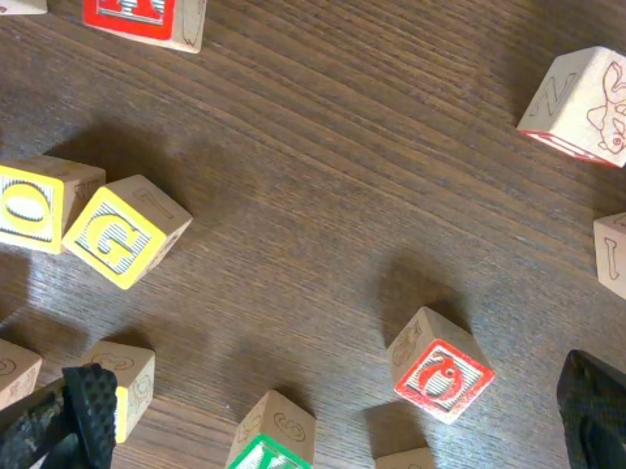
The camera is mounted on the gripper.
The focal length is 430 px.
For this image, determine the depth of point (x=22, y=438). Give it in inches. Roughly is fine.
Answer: 3
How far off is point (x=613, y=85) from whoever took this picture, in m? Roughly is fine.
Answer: 0.13
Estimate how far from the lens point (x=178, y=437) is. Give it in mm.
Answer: 224
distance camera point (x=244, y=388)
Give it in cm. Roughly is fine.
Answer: 21
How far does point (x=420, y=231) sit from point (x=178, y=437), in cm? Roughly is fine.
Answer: 17
